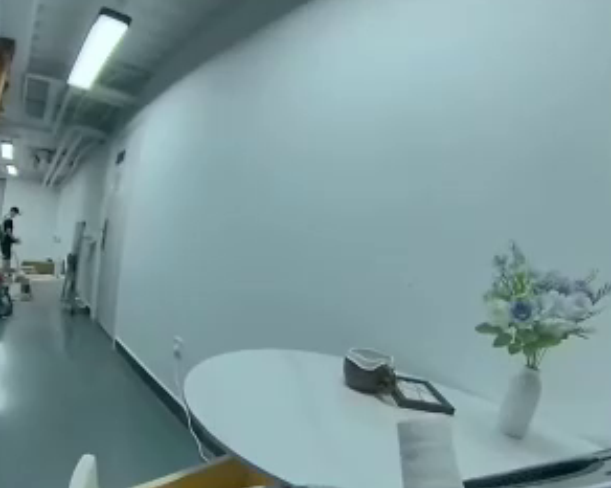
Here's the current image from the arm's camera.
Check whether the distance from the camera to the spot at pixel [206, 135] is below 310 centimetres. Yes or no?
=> Yes
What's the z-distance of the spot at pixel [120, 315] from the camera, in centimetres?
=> Roughly 234.7 centimetres.
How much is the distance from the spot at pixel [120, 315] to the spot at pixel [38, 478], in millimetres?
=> 1709 millimetres or so.
